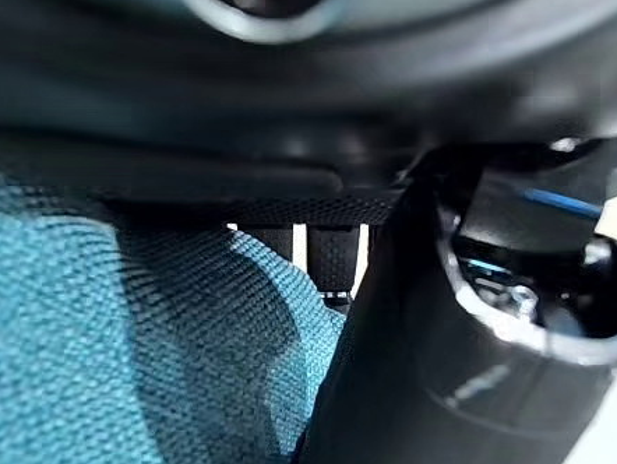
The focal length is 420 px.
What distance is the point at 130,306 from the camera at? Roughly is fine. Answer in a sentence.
The range from the camera to the point at 130,306 is 7 centimetres.
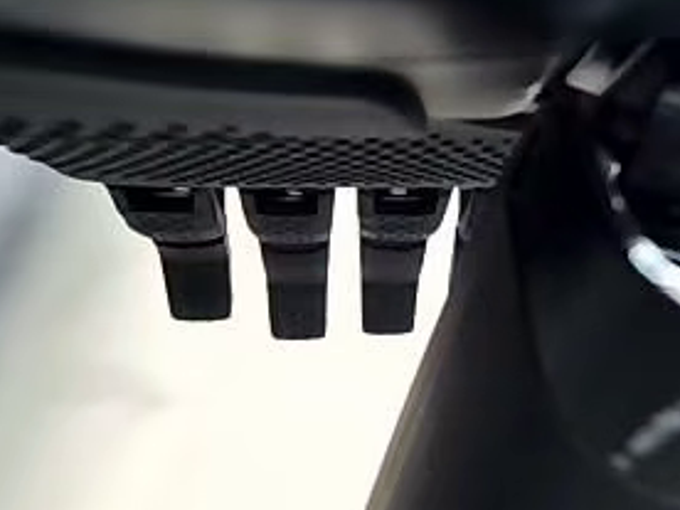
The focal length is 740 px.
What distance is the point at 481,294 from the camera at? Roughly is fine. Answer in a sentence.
The range from the camera to the point at 481,294 is 7 centimetres.
